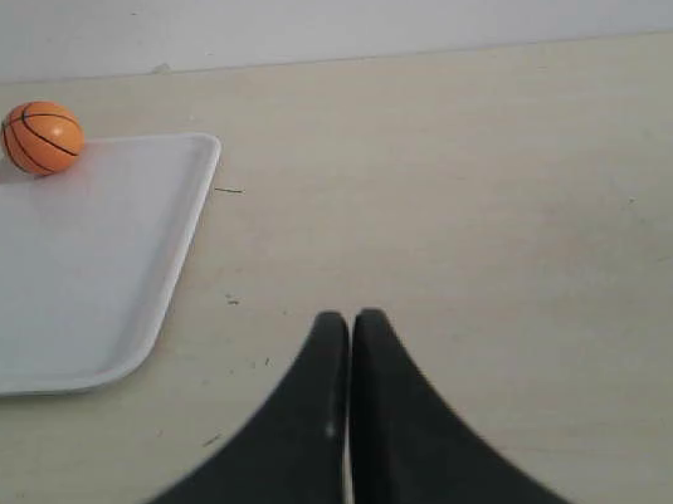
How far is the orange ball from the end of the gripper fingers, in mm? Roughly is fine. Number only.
447
